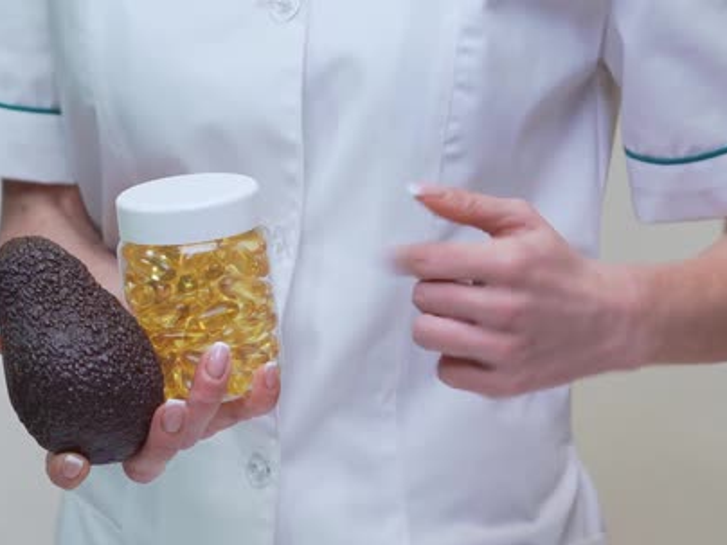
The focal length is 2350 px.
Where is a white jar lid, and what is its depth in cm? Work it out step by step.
Pixel: (188, 209)
Edge pixels: (119, 218), (256, 200)
Size in the image = √((256 - 119)² + (218 - 200)²) = 138 px
Physical size ≈ 6.8 cm
Depth = focal length × physical size / size in the image = 2350 × 6.8 / 138 = 115.8 cm
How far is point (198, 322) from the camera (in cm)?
119.4
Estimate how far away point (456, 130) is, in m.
1.215
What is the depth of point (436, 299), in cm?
110.9
